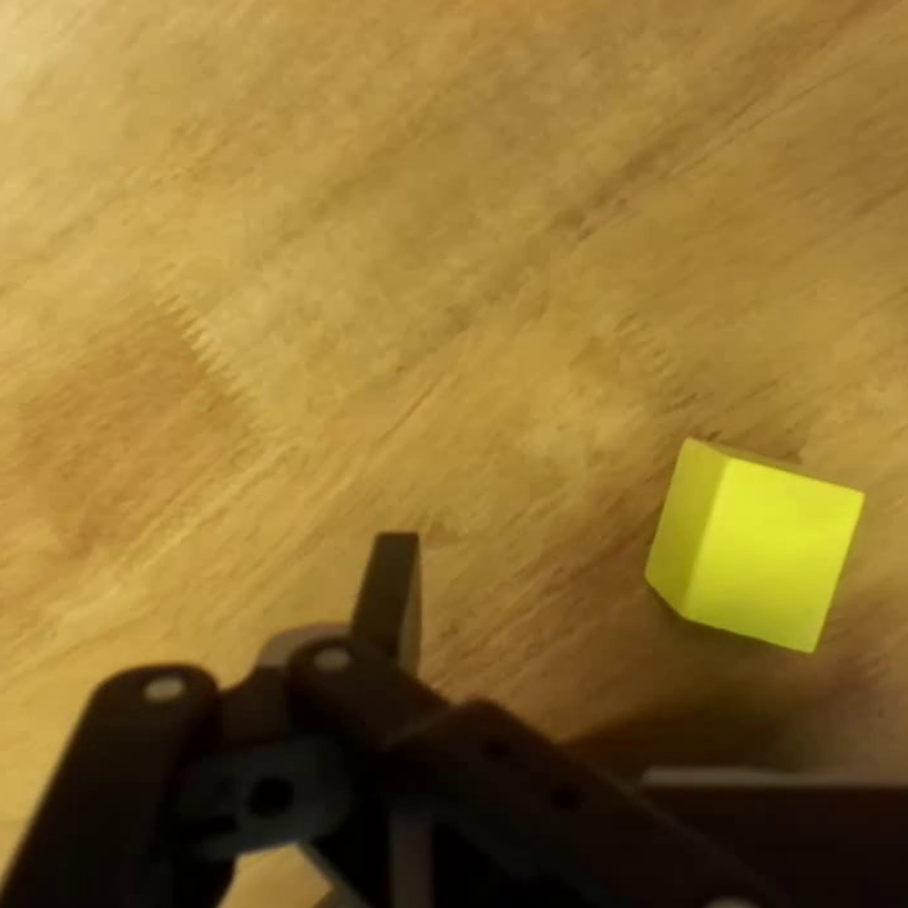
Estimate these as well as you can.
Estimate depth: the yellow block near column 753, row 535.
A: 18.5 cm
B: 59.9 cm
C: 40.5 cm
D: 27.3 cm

A

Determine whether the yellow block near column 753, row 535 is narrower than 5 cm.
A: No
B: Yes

B

